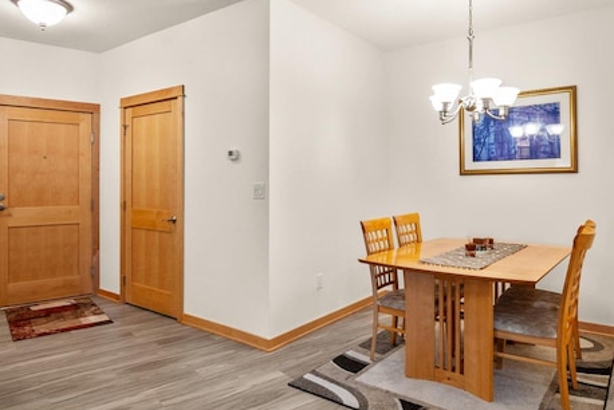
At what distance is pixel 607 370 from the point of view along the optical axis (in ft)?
9.61

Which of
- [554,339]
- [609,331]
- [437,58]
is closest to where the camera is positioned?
[554,339]

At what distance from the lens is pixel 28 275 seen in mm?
4701

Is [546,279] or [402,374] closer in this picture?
[402,374]

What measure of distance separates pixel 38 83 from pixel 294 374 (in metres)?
4.01

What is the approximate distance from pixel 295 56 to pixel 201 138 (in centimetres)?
108

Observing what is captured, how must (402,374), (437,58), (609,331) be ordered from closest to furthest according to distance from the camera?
1. (402,374)
2. (609,331)
3. (437,58)

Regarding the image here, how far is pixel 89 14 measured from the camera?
3.76 meters

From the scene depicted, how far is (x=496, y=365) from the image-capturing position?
297cm

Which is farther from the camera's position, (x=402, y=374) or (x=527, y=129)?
(x=527, y=129)

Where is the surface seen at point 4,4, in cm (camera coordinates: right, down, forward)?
(-246, -163, 358)

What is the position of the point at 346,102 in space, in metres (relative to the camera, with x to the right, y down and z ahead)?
(0.39, -1.00, 4.25)

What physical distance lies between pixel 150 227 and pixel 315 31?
2.44m

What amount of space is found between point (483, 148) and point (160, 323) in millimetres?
3392

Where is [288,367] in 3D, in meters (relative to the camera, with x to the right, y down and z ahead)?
(-0.12, 1.11, 3.09)

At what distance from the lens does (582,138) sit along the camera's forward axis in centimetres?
364

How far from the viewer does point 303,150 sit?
3.71 metres

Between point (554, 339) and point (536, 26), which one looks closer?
point (554, 339)

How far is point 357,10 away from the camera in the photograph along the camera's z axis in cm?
364

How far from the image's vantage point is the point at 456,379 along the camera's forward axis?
8.88 feet

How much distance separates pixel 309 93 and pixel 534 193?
2.17 m

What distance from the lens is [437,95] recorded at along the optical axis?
2854mm

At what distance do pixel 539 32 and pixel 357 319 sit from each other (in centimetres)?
303
